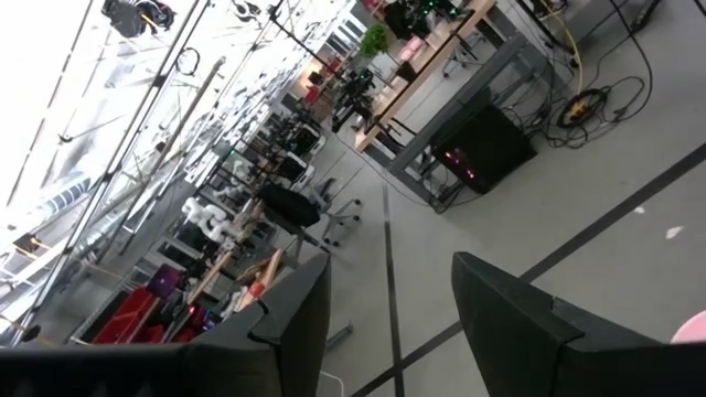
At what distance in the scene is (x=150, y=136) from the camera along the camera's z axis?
13.568 feet

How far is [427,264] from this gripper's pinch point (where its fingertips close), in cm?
240.2

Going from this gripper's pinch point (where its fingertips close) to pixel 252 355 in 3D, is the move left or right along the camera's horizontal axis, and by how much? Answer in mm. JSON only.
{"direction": "left", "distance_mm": 25}

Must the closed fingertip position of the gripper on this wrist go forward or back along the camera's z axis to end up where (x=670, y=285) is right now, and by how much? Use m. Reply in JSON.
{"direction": "forward", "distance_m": 1.092}

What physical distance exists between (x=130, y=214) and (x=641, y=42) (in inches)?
195.51

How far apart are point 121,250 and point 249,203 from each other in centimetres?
181.9

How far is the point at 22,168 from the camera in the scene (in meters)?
3.475

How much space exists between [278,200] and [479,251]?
2331 millimetres

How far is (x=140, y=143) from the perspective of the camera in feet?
13.582

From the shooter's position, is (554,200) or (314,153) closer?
(554,200)

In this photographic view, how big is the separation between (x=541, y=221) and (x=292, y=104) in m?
3.342

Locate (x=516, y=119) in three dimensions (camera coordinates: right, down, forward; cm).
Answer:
(105.2, -53.9, 232.3)

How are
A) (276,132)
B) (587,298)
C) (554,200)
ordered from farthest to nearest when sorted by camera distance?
1. (276,132)
2. (554,200)
3. (587,298)

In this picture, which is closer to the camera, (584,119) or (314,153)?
(584,119)

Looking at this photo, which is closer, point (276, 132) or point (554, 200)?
point (554, 200)

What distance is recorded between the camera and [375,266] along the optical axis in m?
2.990

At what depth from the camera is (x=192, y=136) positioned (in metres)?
4.236

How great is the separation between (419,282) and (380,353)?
0.513 metres

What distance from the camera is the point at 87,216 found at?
4049mm

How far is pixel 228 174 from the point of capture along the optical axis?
14.615 feet

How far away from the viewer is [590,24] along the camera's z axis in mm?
2379

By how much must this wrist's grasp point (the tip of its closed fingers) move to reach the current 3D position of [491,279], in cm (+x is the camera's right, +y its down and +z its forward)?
(2.1, -0.1, -2.7)

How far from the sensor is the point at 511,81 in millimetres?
2408

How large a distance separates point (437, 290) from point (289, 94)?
3128 millimetres

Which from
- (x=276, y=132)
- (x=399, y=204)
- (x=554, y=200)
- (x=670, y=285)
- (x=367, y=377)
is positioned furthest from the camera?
(x=276, y=132)

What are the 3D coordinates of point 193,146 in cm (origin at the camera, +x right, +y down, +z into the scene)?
(-195.3, -67.4, 428.2)

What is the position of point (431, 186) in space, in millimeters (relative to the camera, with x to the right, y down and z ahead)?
(596, -119, 2802)
